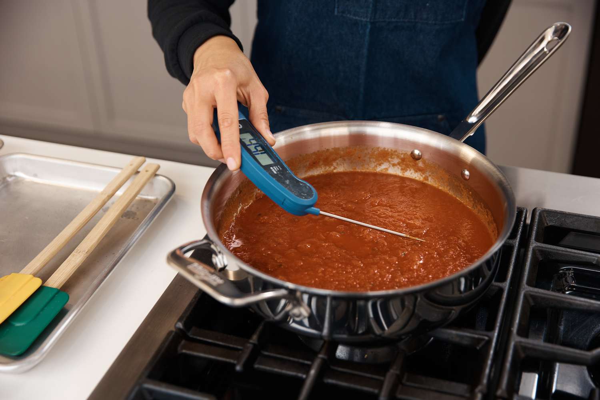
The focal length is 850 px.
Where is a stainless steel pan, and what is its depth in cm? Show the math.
Pixel: (371, 305)
Endpoints: (230, 305), (569, 32)
Size in pixels = √((569 - 230)² + (305 - 32)²) = 435 px
True size ≈ 39.7 cm
Depth = focal length × true size / size in pixels = 850 × 39.7 / 435 = 77.6 cm
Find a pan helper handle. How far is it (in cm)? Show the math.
Pixel: (228, 287)
Endpoints: (168, 255), (307, 317)
Size in pixels = √((307 - 168)² + (317 - 255)²) = 152 px
True size ≈ 13.3 cm
Depth = focal length × true size / size in pixels = 850 × 13.3 / 152 = 74.4 cm
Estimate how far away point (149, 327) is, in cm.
83.8
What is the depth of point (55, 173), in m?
1.075
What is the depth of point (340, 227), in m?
0.931
